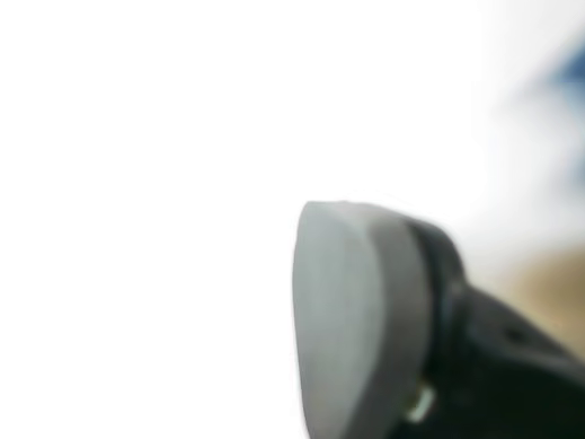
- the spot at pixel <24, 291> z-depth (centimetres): 25
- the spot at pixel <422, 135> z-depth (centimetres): 20
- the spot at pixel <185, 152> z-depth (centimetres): 23
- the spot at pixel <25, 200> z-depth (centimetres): 25
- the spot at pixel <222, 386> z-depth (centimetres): 22
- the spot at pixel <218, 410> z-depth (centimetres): 22
